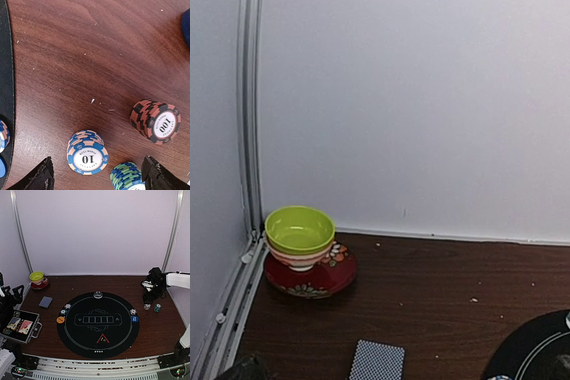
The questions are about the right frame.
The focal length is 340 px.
[request] What's the depth of the grey-blue card deck at (376, 370) in this frame? Tell me briefly.
[reply] Somewhere near 38.1 centimeters.
[request] What's the depth of point (212, 300) in this frame? Tell me briefly.
[reply] Somewhere near 47.8 centimeters.
[request] What's the depth of point (538, 102) in this frame? Tell me briefly.
[reply] Somewhere near 58.0 centimeters.
